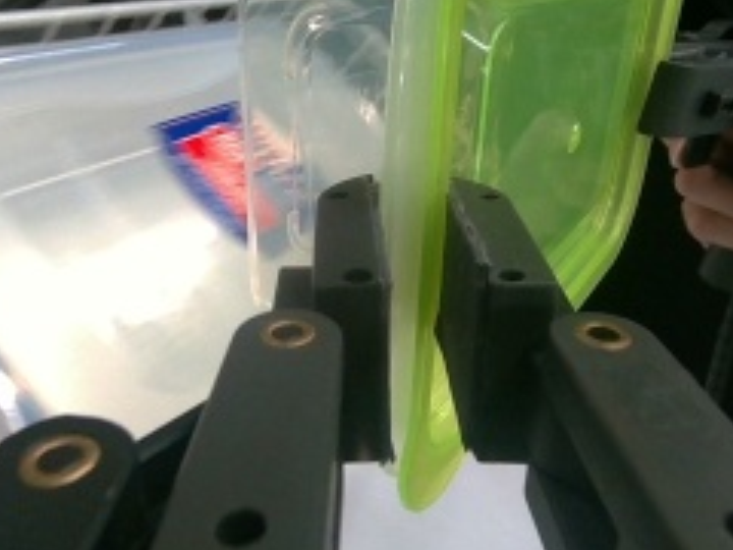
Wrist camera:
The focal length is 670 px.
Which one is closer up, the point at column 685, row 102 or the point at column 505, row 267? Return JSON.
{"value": "point at column 505, row 267"}
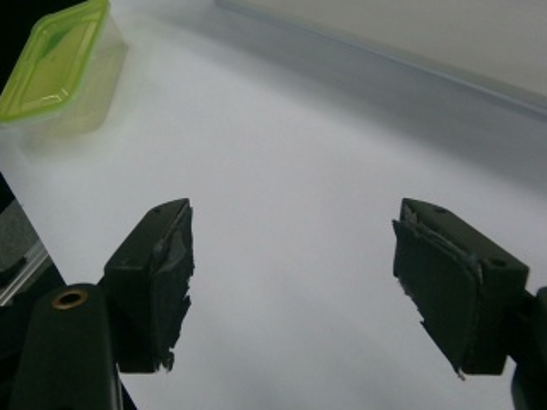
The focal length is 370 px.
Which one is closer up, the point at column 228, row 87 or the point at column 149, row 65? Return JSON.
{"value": "point at column 228, row 87"}
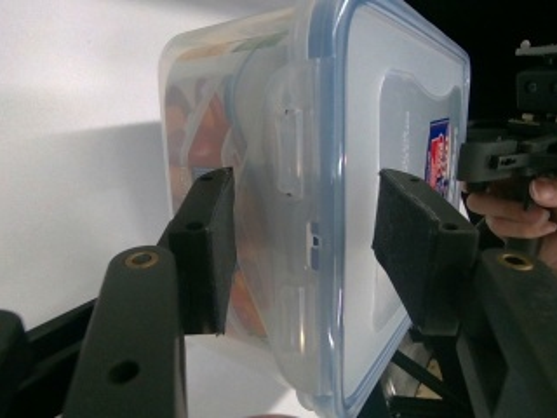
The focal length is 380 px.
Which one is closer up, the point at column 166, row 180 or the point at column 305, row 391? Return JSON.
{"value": "point at column 305, row 391"}
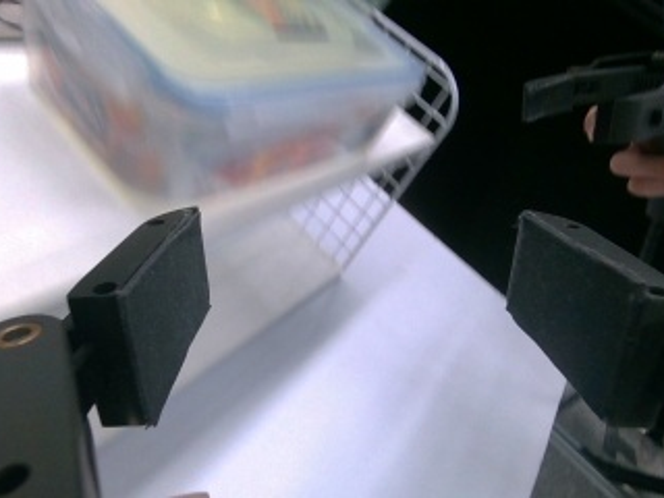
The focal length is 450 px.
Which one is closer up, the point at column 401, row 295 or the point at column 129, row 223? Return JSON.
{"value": "point at column 129, row 223"}
